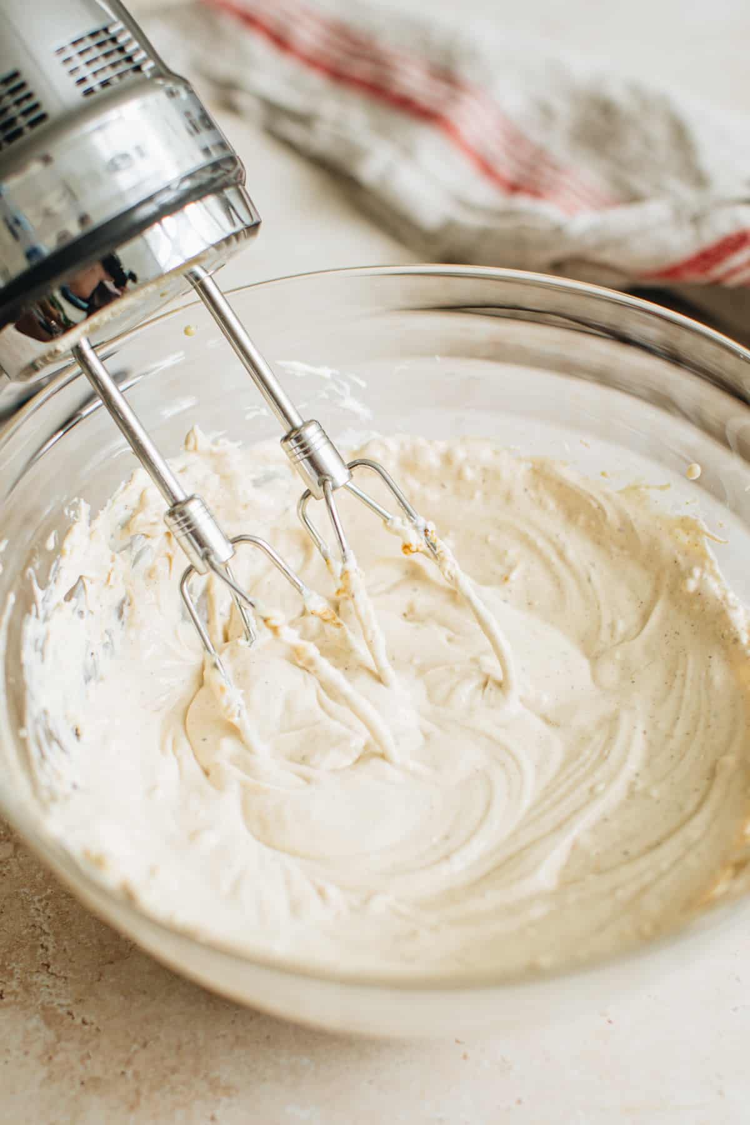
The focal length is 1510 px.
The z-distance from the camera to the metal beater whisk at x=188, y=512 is 0.505 m.
